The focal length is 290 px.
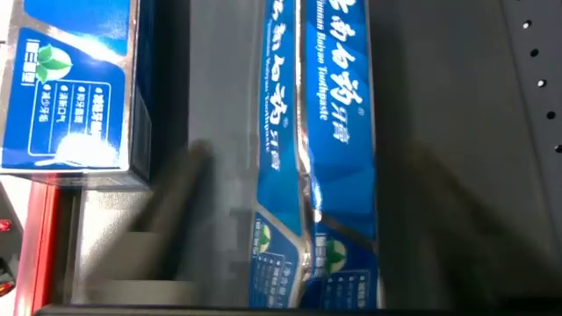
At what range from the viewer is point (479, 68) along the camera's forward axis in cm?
22.0

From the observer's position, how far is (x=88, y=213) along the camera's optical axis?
129 millimetres

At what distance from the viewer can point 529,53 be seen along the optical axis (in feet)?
0.73

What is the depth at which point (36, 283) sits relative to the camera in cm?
12.0

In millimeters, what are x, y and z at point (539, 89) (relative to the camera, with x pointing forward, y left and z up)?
(216, -196, 52)

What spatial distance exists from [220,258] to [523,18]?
0.28 m

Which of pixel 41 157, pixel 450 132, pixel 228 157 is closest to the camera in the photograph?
pixel 41 157

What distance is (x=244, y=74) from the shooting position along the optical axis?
0.515 ft

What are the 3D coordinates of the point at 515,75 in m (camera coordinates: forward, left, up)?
(0.224, -0.185, 0.064)

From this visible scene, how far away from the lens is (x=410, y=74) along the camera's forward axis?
20.5 centimetres

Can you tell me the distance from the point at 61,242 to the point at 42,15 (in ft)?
0.29

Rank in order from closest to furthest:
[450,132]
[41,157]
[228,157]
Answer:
[41,157] < [228,157] < [450,132]

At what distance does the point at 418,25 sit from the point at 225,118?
0.17 metres

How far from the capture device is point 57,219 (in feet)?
0.42

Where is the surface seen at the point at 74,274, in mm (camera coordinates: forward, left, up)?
(123, 84, -48)

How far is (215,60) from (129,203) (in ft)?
0.27

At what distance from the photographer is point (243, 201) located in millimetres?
145

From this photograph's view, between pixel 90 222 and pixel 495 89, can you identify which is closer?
pixel 90 222

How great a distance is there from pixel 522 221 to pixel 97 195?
25.5 centimetres

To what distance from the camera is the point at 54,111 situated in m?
0.09

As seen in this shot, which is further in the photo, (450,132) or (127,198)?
(450,132)

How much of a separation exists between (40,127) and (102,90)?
0.069 feet

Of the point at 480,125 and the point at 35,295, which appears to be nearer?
the point at 35,295
